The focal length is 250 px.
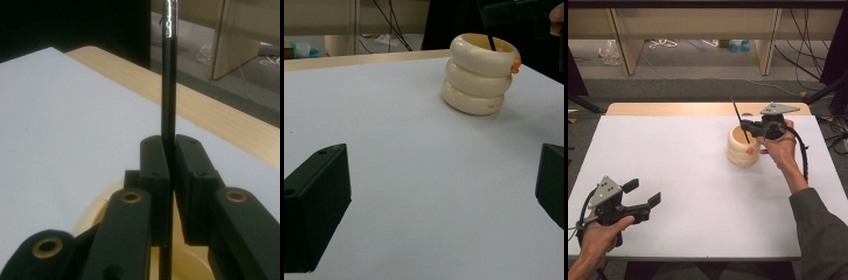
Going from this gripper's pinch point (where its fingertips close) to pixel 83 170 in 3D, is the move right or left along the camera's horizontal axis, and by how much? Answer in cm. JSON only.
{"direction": "left", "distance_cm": 7.4}

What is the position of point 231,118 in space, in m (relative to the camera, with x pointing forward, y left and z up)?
(0.382, -0.139, 0.033)

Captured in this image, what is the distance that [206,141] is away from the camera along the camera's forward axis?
31.5cm

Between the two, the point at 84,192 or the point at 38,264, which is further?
the point at 84,192

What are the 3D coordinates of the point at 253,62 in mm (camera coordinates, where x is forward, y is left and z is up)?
(1991, -904, 617)

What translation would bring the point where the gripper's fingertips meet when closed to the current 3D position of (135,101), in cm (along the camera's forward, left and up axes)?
(27.4, 1.7, 6.4)

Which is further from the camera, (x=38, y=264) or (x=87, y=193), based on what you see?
(x=87, y=193)

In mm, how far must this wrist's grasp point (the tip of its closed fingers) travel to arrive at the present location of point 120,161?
187

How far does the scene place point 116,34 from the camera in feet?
4.010

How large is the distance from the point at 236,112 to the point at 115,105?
18.8cm

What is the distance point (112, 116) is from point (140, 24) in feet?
3.434

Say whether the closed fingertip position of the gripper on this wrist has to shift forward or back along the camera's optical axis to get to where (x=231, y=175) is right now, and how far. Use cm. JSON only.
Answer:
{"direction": "forward", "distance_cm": 16.1}

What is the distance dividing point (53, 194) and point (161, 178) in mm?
222

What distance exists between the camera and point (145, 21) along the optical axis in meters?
1.264

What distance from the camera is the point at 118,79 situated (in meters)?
0.482

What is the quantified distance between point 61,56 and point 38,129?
23.2cm

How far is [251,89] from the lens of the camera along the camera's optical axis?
1709 mm

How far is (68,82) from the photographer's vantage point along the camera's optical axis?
43.9 cm

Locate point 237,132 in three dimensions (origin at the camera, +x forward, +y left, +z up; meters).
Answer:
(0.356, -0.138, 0.011)

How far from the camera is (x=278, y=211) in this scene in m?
0.238

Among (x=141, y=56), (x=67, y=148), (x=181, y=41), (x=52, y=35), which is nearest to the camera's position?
(x=67, y=148)

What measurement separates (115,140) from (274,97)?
1607 mm

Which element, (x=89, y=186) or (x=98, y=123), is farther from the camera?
(x=98, y=123)

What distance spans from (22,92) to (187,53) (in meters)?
1.961

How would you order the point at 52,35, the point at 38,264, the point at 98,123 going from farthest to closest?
the point at 52,35, the point at 98,123, the point at 38,264

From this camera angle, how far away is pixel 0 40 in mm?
777

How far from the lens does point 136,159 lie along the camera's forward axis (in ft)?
0.977
